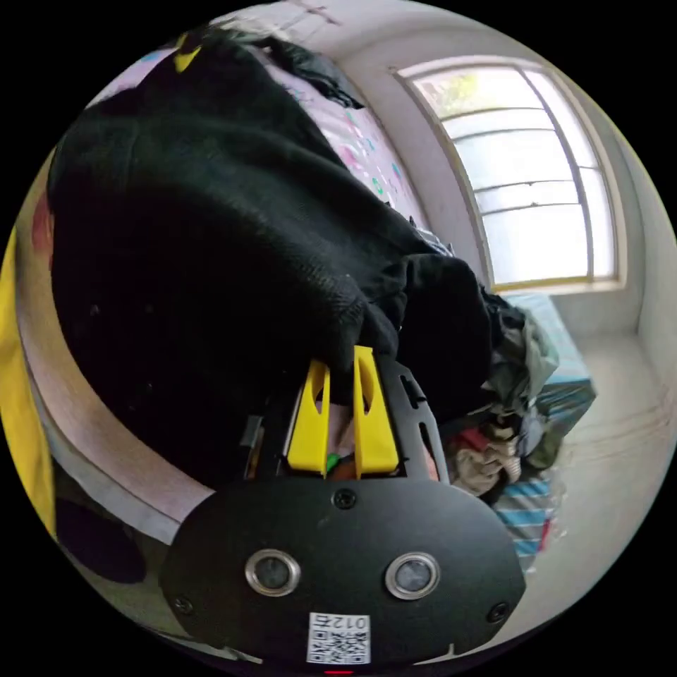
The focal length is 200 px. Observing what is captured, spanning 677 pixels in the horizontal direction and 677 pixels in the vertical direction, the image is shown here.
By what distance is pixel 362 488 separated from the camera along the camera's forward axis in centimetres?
4.6
